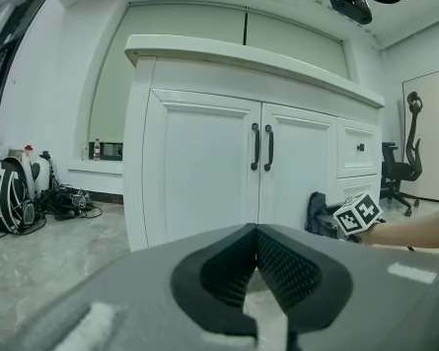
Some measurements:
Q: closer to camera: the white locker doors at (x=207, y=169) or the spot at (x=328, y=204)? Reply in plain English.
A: The nearer one is the white locker doors at (x=207, y=169).
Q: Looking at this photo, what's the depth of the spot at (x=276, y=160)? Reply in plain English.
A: It's roughly 37.8 centimeters from the lens.
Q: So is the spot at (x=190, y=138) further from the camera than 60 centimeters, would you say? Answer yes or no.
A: No.
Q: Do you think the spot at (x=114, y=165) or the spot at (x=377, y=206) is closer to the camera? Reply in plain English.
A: Pretty sure it's the spot at (x=377, y=206).
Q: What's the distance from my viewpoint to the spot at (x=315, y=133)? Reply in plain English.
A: I'd estimate 38.2 centimeters.
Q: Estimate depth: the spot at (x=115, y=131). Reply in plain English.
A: Estimated at 139.3 centimeters.
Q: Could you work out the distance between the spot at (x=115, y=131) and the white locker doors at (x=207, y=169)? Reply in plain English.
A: Roughly 152.5 centimeters.
